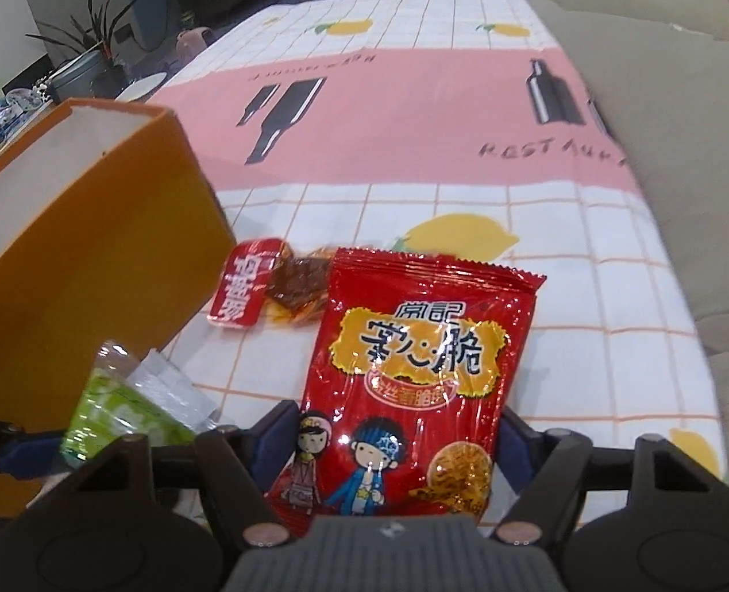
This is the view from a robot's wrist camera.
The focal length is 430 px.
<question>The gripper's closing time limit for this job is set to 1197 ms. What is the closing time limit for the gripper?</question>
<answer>The closing time limit is 1197 ms.</answer>
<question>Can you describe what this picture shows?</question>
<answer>A gripper is at a shiny packet with cartoon figures on it, above a patterned tablecloth with other small wrapped items and an orange-brown box nearby.</answer>
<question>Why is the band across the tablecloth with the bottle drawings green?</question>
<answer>That band is pink, not green.</answer>
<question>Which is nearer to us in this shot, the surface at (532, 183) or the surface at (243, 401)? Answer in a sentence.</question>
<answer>The surface at (243, 401) is closest.</answer>
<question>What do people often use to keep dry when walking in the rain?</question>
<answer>An umbrella or a raincoat</answer>
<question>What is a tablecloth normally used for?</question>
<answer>It is used to cover and protect a table, and often to decorate it.</answer>
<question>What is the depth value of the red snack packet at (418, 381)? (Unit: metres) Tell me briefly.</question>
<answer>About 0.130 m from the camera.</answer>
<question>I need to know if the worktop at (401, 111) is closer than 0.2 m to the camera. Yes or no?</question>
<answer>no</answer>
